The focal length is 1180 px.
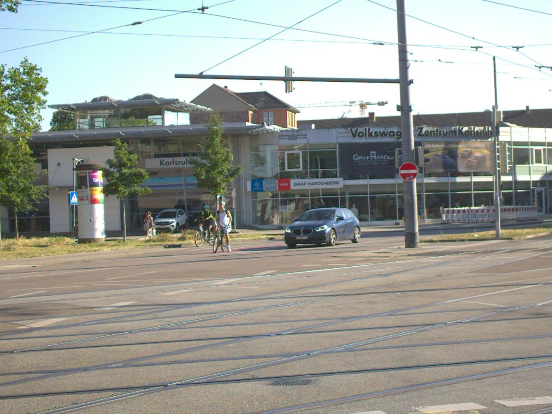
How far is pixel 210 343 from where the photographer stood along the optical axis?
1344 cm

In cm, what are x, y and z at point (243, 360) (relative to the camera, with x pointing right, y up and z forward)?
(-32, -153, 1189)

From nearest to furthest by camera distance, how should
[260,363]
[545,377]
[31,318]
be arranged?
[545,377] < [260,363] < [31,318]

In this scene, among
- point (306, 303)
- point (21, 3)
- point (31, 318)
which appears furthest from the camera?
point (21, 3)

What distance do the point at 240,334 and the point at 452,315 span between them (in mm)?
3116

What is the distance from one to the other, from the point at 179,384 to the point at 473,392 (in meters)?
2.58

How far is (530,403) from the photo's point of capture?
8825mm

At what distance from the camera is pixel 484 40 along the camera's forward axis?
28.6 m

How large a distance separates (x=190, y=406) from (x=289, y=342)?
4.22 meters

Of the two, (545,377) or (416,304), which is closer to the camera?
(545,377)

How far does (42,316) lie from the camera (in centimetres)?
1772

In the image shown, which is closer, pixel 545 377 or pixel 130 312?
pixel 545 377

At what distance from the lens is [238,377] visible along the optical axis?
35.3 ft

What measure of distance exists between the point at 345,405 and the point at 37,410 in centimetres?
240

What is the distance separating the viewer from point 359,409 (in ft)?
29.1

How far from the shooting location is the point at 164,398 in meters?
9.53

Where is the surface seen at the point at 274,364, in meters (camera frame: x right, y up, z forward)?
(-0.01, -1.52, 11.43)

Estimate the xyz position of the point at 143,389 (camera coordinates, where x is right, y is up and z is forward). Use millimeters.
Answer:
(-1136, -1553, 10143)

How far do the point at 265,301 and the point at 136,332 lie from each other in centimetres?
454

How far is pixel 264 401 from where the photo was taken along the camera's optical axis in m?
9.30

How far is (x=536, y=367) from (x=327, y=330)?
4.10m

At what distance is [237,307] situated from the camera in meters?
18.1

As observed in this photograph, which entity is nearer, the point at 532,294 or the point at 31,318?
the point at 31,318
